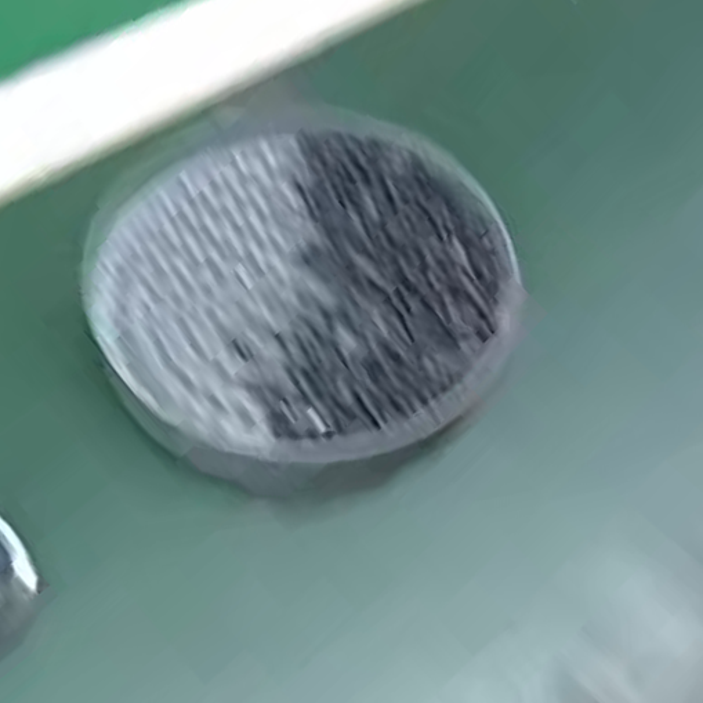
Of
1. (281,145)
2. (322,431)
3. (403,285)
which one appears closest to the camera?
(322,431)

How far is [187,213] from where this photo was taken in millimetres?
287

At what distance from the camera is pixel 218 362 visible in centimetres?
25.9

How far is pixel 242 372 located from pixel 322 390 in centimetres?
2.2

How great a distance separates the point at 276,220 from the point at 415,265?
0.142ft

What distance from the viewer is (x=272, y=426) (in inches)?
9.74

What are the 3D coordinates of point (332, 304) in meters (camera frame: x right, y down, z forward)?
(-0.005, -0.013, 0.270)

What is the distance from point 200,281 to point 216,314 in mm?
12

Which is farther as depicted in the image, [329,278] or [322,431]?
[329,278]

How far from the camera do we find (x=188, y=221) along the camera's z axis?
0.937ft

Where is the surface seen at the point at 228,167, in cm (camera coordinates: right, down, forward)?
(-3.7, -5.5, 29.7)

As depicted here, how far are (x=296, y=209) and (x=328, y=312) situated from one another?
1.49 inches

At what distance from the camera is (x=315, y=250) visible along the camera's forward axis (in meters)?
0.280

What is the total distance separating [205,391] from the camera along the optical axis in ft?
0.832

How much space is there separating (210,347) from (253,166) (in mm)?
65

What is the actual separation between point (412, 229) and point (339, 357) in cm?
4.6

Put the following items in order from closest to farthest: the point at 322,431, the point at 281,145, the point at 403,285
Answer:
the point at 322,431 < the point at 403,285 < the point at 281,145

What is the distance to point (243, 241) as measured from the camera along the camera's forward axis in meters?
0.282

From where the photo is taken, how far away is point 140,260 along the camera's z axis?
0.276m

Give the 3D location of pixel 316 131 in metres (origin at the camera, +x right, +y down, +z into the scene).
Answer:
(-0.010, -0.066, 0.298)

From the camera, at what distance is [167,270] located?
10.82 inches
